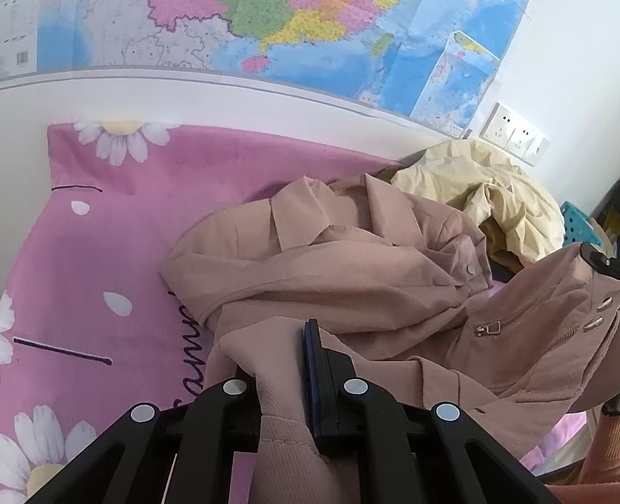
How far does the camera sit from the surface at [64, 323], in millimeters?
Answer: Close to 213 millimeters.
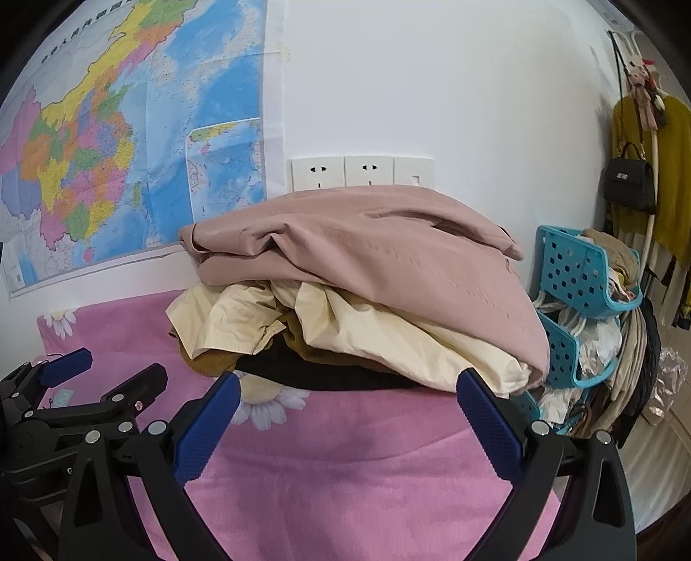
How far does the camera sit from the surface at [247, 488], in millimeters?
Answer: Close to 175 millimeters.
